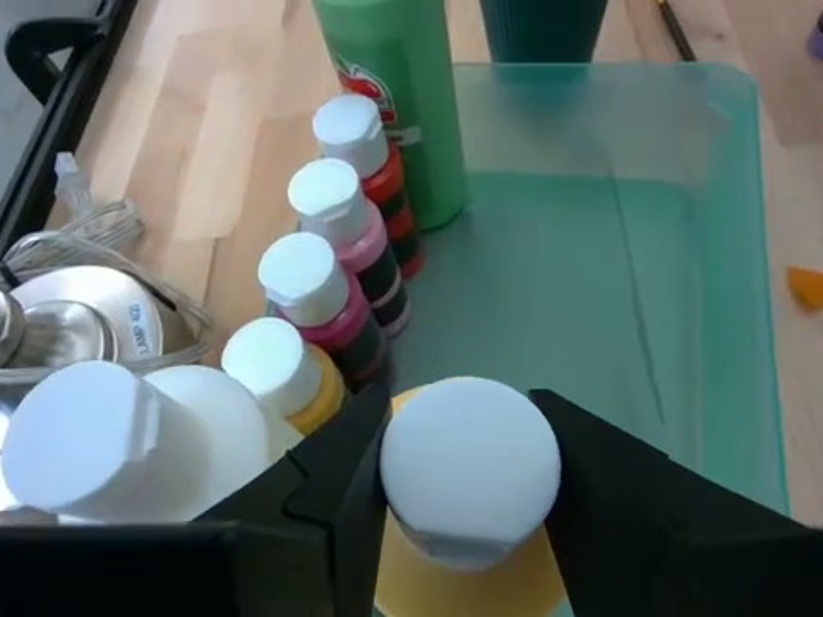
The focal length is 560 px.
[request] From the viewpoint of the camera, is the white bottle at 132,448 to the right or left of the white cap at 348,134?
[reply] left
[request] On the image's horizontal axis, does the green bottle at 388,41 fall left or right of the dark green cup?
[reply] left
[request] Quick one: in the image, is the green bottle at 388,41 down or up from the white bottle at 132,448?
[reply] up
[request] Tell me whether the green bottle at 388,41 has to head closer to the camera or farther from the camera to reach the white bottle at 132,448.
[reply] closer
